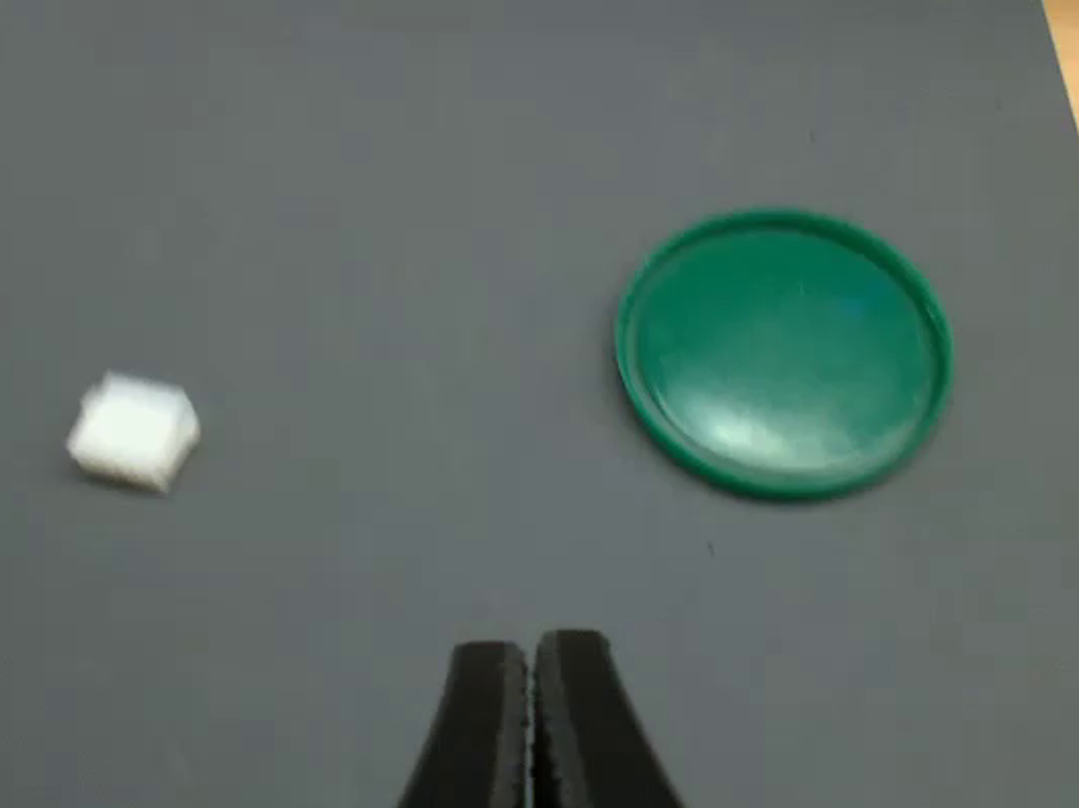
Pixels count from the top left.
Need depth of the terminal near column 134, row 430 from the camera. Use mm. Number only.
318

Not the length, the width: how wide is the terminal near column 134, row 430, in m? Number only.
0.031

